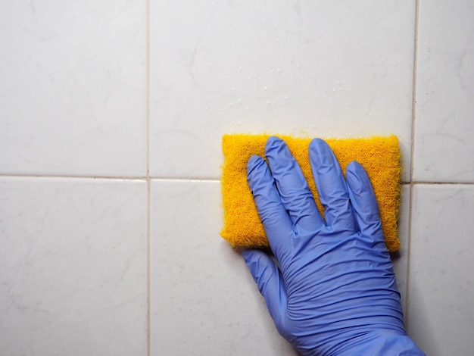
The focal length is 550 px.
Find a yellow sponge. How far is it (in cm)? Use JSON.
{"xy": [344, 152], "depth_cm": 41.6}
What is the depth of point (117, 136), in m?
0.431
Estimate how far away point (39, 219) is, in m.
0.437
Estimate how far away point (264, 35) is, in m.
0.424
